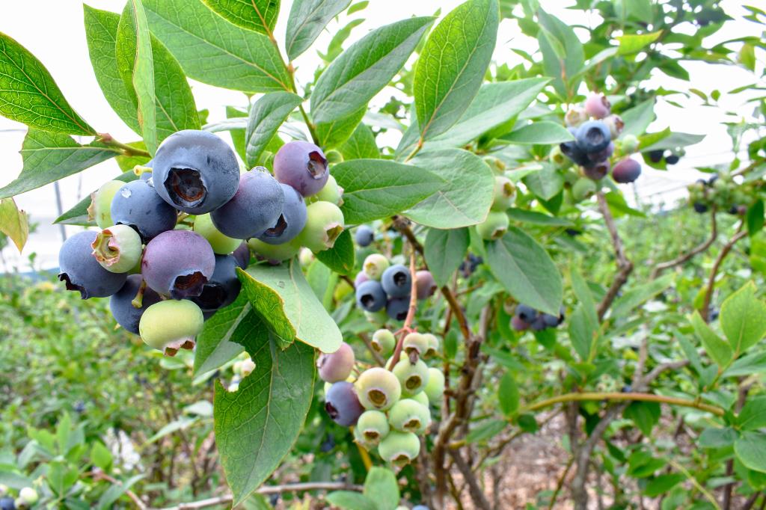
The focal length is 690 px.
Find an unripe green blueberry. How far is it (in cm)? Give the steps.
Position in the image: (170, 325)
Opposite edges: (138, 333), (203, 317)
Size in the image = sqrt((203 - 138)**2 + (333 - 317)**2) = 67 px
True size ~ 1.2 cm
Depth = focal length * true size / size in the image = 690 * 1.2 / 67 = 12.4 cm
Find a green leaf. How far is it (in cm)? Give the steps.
Position in the image: (263, 413)
Opposite edges: (233, 505), (310, 289)
Size in the image = sqrt((310 - 233)**2 + (505 - 289)**2) = 229 px
True size ~ 4.9 cm
Depth = focal length * true size / size in the image = 690 * 4.9 / 229 = 14.8 cm
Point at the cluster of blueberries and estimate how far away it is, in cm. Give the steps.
Position in the image: (197, 231)
Opposite edges: (68, 289), (328, 171)
Size in the image = sqrt((328 - 68)**2 + (289 - 171)**2) = 286 px
True size ~ 5.4 cm
Depth = focal length * true size / size in the image = 690 * 5.4 / 286 = 13.0 cm
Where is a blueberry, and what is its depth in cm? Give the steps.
Position in the image: (195, 171)
Opposite edges: (155, 154), (236, 190)
Size in the image = sqrt((236 - 155)**2 + (190 - 154)**2) = 89 px
True size ~ 1.6 cm
Depth = focal length * true size / size in the image = 690 * 1.6 / 89 = 12.4 cm
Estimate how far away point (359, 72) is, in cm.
16.4
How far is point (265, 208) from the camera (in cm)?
13.0
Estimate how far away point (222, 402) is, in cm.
15.0
